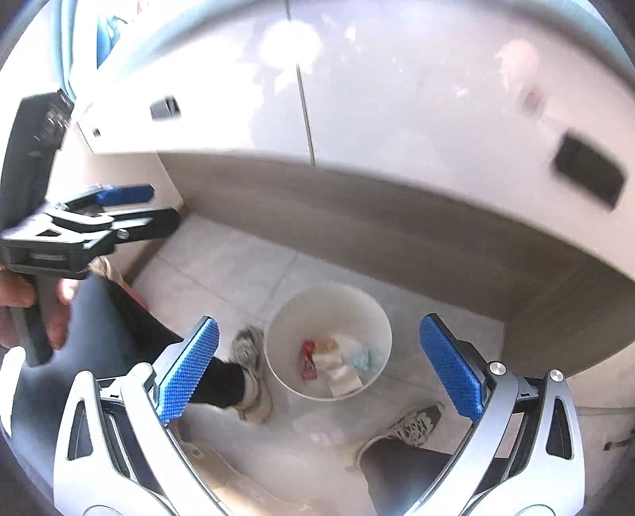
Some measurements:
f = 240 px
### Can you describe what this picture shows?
A gripper with blue pads points down at a round white bin holding some trash on a grey tiled floor, below glossy white cabinet fronts, with a person's legs and sneakers around it and a second gripper held at the left.

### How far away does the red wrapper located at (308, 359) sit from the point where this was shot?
60.1 centimeters

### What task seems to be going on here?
Someone with hand-held grippers seems to be putting trash into a bin or handling the bin.

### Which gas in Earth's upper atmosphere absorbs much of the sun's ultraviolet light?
Ozone absorbs much of the sun's ultraviolet light.

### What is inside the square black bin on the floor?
The bin is actually round and white, and it holds a few crumpled pieces of trash, including something red.

